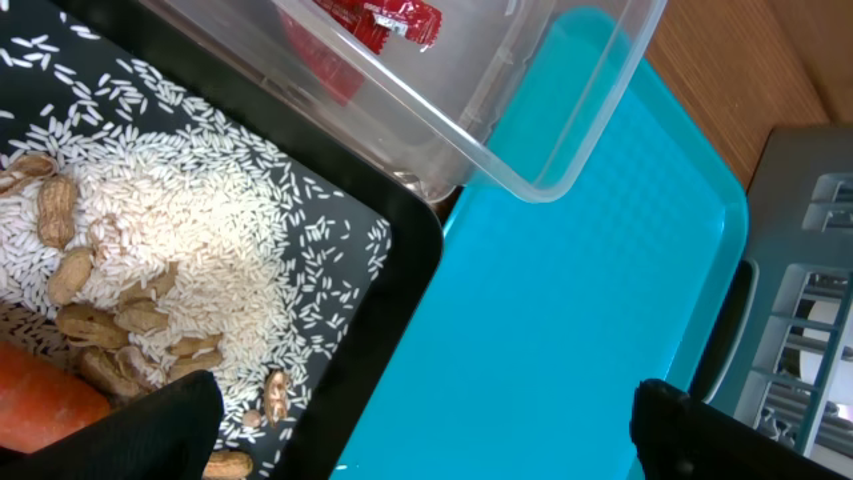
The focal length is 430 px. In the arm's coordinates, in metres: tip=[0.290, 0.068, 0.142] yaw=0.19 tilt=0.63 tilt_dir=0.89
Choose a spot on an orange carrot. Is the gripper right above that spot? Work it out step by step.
Orange carrot: pixel (51, 406)
Going straight down, the gripper lands at: (286, 286)
Offset right in the picture ≈ -0.091 m
Offset up in the picture ≈ -0.033 m
Picture right, in the arm's axes = (cos(yaw), sin(yaw)) = (cos(0.19), sin(0.19)) = (0.982, 0.189)
Picture up, in the arm's axes = (-sin(yaw), cos(yaw)) = (-0.189, 0.982)
Move = offset right * picture right + offset up * picture up = -0.091 * (0.982, 0.189) + (-0.033) * (-0.189, 0.982) = (-0.083, -0.050) m
Goal = tip + move = (0.290, 0.068) + (-0.083, -0.050) = (0.207, 0.018) m
Distance to move = sqrt((-0.083)^2 + (-0.050)^2) = 0.097 m
Lined up (within 0.02 m)? 0.097 >= 0.02, so no
